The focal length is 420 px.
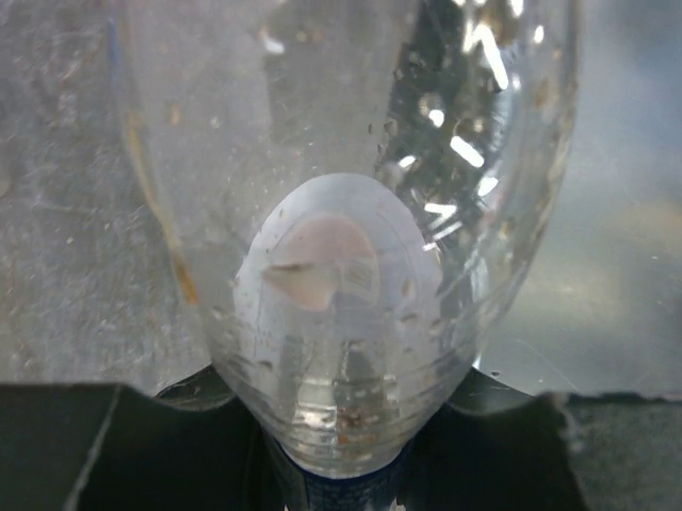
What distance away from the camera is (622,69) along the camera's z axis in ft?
1.561

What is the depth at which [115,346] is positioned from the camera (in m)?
0.300

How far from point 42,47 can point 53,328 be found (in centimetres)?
20.8

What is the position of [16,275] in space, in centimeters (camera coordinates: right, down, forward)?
(-23.0, 1.3, 28.7)

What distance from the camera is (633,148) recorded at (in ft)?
1.528

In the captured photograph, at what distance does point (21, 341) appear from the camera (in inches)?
11.18

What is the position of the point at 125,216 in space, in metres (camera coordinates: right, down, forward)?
(-0.167, -0.030, 0.311)

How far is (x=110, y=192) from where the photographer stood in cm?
31.0

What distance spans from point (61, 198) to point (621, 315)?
0.524 m

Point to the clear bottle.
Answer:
[352, 213]

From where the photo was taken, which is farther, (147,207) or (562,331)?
(562,331)

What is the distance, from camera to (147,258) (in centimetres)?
31.3

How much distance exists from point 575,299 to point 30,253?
0.475 metres

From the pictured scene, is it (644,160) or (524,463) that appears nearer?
(524,463)

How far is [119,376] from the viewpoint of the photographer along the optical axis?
11.76 inches

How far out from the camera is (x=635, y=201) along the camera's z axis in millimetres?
458

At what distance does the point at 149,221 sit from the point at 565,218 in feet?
1.283

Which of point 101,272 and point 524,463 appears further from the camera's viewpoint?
point 101,272
